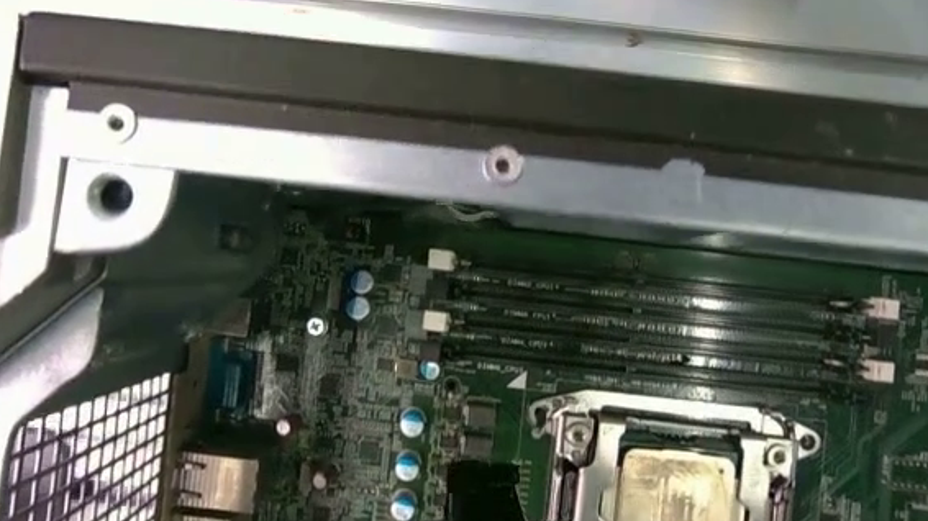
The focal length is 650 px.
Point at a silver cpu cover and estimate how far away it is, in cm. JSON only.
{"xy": [694, 472], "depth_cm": 21.9}
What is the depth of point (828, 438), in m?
0.227
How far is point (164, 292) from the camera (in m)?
0.127
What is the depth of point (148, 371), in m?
0.176
